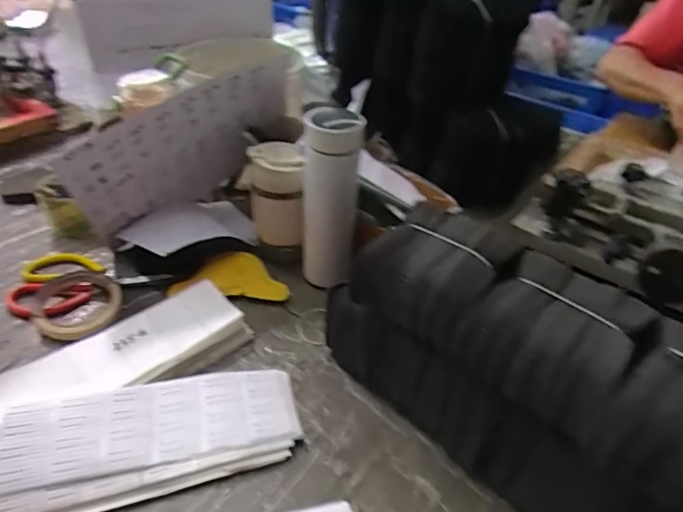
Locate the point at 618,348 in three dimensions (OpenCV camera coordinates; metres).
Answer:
(0.205, 0.068, 0.348)

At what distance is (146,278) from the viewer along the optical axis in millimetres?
617

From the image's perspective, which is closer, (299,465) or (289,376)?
(299,465)

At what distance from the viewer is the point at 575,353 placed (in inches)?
13.57

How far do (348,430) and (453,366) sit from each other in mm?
133

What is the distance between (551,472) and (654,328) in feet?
0.460

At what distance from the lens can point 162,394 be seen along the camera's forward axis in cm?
46.3

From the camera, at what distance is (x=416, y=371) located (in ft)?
1.519

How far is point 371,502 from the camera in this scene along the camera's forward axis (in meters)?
0.421

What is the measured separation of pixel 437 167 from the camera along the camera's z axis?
774 millimetres

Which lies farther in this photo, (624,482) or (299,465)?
(299,465)

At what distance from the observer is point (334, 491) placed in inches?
16.78

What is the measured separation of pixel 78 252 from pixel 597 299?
643 mm

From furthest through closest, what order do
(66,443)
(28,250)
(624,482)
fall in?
(28,250) → (66,443) → (624,482)

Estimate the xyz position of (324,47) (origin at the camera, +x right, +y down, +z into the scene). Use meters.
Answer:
(-0.048, -0.572, 1.290)

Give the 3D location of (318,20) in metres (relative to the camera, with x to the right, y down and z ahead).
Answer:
(-0.058, -0.583, 1.165)

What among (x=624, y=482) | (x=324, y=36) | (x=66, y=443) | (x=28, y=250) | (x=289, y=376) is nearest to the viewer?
(x=624, y=482)

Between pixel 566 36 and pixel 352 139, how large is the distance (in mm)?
2164

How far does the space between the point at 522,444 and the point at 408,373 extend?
4.86 inches

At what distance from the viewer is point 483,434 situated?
0.421m

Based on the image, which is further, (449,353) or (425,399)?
(425,399)

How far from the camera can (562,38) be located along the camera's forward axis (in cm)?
217.1

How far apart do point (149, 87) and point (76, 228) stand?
0.782 ft
